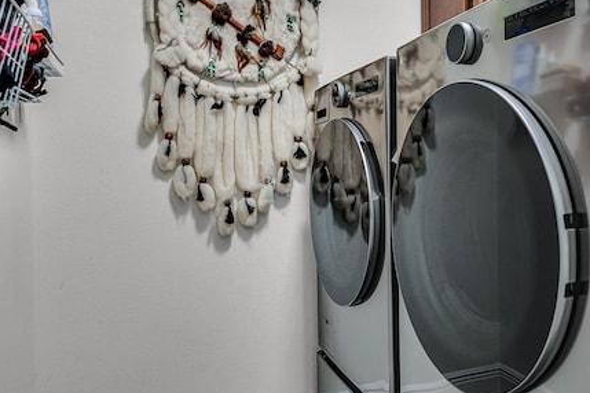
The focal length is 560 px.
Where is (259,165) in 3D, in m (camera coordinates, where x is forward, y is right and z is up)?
(2.23, -0.14, 0.12)

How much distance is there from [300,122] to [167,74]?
536mm

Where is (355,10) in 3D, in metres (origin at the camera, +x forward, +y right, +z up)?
(2.31, 0.25, 0.78)

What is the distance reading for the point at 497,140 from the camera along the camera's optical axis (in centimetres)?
97

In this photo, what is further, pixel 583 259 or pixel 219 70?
pixel 219 70

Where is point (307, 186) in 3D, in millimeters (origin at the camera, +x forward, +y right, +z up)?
(2301, 53, 43)

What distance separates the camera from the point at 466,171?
1073mm

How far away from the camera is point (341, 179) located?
180cm

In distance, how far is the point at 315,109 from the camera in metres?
2.25

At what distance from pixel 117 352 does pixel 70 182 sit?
655 millimetres

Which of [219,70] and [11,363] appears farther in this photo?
[219,70]

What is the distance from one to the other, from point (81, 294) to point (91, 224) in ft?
0.84

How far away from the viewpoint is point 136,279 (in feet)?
7.23

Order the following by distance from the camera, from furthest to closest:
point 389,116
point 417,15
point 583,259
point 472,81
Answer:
point 417,15
point 389,116
point 472,81
point 583,259

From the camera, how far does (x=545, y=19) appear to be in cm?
88

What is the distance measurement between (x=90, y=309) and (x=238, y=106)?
927 mm

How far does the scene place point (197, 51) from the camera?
2.13 meters

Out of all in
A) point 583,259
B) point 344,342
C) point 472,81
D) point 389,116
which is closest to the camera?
point 583,259

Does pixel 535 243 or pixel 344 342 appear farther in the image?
pixel 344 342

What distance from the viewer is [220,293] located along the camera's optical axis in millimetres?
2275

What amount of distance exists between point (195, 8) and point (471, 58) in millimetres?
1367

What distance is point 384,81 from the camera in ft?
4.99

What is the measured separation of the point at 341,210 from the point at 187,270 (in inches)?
29.6
